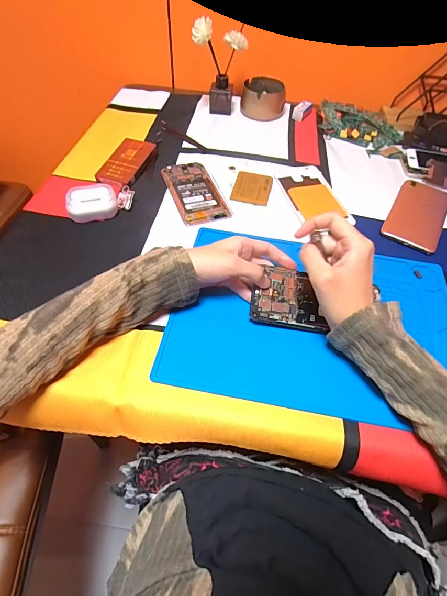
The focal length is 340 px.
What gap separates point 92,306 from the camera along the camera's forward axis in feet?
1.06

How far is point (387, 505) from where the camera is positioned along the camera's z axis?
407 mm

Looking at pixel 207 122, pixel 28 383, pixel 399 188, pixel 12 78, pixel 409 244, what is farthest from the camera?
pixel 12 78

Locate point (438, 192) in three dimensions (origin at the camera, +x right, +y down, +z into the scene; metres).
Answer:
(0.339, -0.166, 0.542)

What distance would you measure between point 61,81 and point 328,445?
1.39 meters

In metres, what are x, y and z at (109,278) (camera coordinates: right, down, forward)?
(-0.111, -0.019, 0.333)

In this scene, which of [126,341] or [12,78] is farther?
[12,78]

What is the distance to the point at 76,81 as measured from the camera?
1.21 metres

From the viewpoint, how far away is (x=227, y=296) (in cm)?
39.8

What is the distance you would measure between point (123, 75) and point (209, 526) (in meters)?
1.46

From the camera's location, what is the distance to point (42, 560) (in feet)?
2.37

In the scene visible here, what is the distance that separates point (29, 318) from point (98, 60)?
4.302 feet

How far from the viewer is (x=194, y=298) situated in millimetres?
373

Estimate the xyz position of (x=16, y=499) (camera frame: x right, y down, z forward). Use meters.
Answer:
(-0.330, 0.322, 0.548)

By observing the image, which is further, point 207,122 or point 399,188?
point 207,122

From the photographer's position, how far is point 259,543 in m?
0.31

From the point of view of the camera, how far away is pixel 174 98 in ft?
2.35

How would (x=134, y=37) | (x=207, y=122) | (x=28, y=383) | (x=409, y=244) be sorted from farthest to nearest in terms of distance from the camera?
(x=134, y=37) → (x=207, y=122) → (x=409, y=244) → (x=28, y=383)

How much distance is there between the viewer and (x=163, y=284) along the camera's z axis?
1.149ft

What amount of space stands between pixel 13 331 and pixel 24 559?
423mm

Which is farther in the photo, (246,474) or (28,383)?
(246,474)

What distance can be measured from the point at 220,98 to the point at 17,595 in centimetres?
87.8

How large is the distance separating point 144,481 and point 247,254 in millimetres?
320
